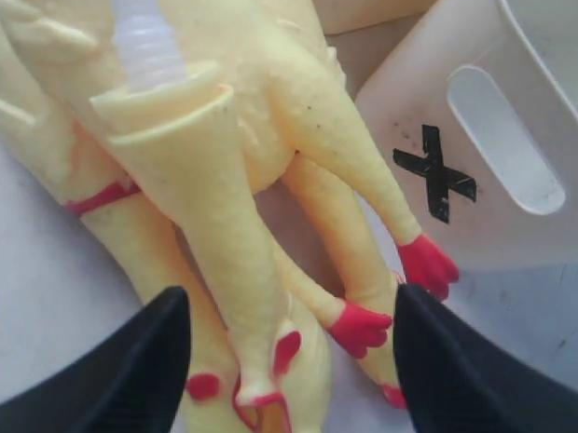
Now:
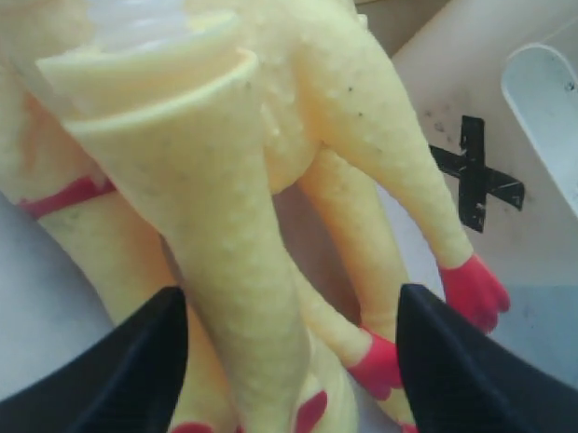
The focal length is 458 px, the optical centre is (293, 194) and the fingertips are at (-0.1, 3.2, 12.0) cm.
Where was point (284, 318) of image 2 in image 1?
[261, 272]
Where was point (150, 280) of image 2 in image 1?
[166, 262]
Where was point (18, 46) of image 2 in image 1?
[71, 87]
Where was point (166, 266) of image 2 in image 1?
[178, 249]
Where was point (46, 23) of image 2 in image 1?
[90, 71]
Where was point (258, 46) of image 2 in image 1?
[238, 81]
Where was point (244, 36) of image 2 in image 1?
[226, 75]
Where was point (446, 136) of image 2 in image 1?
[411, 142]
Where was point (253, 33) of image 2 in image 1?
[234, 72]
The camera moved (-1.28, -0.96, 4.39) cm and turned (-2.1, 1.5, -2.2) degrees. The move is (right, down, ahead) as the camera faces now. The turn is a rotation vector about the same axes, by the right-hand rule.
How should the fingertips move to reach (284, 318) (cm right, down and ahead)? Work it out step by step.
Same point in image 1: (261, 272)
Lens distortion: small
Corrected for the turn = (261, 272) rotated by (2.1, -1.5, 2.2) degrees = (246, 253)
Parallax in y = 253 - 318 = -65 px
Pixels from centre = 253 - 194 = 59 px
Depth = (focal length * move down - pixels from centre * move ahead) / parallax = (458 * (-0.96) - 59 * 4.39) / (-65) = (-439.68 - 259.01) / (-65) = -698.69 / (-65) = 10.7 cm
Right of the camera = (x - centre x) * depth / focal length = (284 - 293) * 10.7 / 458 = -0.2 cm
Down from the camera = (y - centre y) * depth / focal length = (318 - 194) * 10.7 / 458 = 2.9 cm
From the fingertips = (right, down, depth) - fingertips = (-0.2, 2.9, 10.7) - (-0.1, 3.2, 12.0) = (-0.1, -0.3, -1.3) cm
Between the fingers? yes
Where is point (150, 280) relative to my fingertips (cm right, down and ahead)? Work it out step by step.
Same point in image 1: (166, 262)
Lens distortion: small
Corrected for the turn = (166, 262) rotated by (2.1, -1.5, 2.2) degrees = (151, 240)
Parallax in y = 240 - 280 = -40 px
Pixels from centre = 240 - 194 = 46 px
Depth = (focal length * move down - pixels from centre * move ahead) / parallax = (458 * (-0.96) - 46 * 4.39) / (-40) = (-439.68 - 201.94) / (-40) = -641.62 / (-40) = 16.0 cm
Right of the camera = (x - centre x) * depth / focal length = (150 - 293) * 16.0 / 458 = -5.0 cm
Down from the camera = (y - centre y) * depth / focal length = (280 - 194) * 16.0 / 458 = 3.0 cm
From the fingertips = (right, down, depth) - fingertips = (-5.0, 3.0, 16.0) - (-0.1, 3.2, 12.0) = (-4.9, -0.2, 4.0) cm
Between the fingers? no
